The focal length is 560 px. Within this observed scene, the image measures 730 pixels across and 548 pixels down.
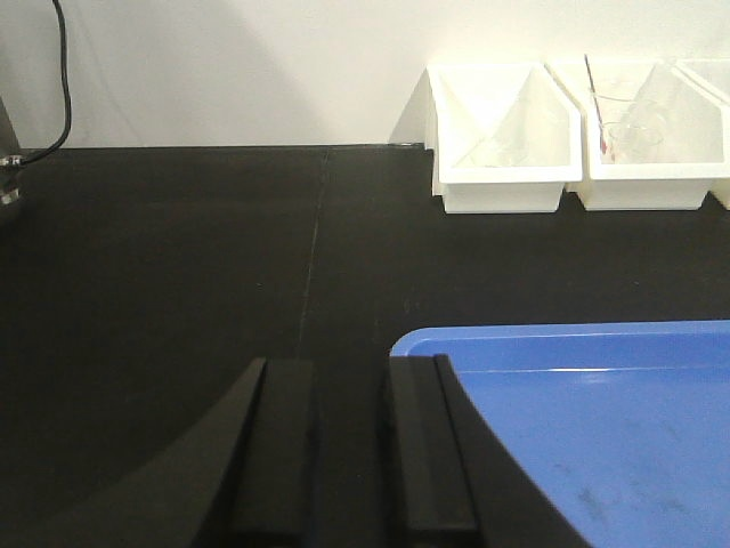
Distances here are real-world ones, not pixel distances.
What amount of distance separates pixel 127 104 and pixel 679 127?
71.6cm

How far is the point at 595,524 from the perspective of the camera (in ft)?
1.147

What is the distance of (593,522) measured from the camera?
1.152 ft

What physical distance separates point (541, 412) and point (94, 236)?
1.650 ft

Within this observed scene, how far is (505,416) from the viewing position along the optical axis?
1.371ft

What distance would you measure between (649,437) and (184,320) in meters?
0.389

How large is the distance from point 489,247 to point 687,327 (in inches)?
7.98

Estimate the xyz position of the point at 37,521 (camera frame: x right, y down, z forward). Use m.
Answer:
(-0.202, 0.175, 0.363)

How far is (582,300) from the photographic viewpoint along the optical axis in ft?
1.721

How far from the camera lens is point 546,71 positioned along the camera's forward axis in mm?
741

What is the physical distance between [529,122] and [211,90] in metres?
0.431

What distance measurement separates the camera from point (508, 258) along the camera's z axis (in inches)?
22.92

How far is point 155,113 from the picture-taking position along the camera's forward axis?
80.0 cm

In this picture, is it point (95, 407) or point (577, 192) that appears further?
point (577, 192)

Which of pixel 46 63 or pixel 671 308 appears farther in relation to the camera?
pixel 46 63

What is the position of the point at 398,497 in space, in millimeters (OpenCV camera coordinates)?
(6, 34, 77)

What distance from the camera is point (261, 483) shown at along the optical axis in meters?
0.078

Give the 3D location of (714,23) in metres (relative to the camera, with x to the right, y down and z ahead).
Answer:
(0.472, -0.294, 0.736)

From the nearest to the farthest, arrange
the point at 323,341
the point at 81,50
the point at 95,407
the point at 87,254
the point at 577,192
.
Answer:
the point at 95,407 < the point at 323,341 < the point at 87,254 < the point at 577,192 < the point at 81,50

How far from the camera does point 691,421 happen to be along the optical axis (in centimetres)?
40.7

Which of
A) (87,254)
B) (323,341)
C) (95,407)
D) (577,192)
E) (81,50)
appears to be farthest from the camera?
(81,50)

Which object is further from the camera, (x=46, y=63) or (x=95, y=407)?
(x=46, y=63)

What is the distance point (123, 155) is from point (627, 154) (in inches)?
27.33
